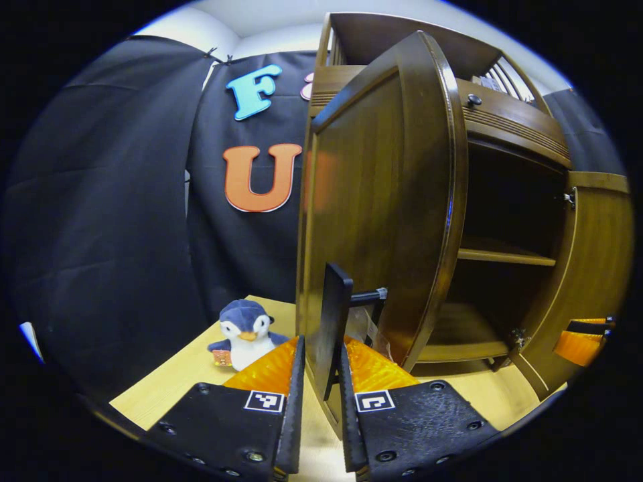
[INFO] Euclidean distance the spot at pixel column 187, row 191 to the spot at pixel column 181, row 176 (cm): 9.4
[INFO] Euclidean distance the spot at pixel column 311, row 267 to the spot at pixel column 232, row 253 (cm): 57.5
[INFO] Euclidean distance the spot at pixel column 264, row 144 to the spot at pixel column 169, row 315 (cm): 81.8
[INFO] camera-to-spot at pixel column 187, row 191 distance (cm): 71.1
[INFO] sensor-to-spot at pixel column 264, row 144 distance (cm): 70.2
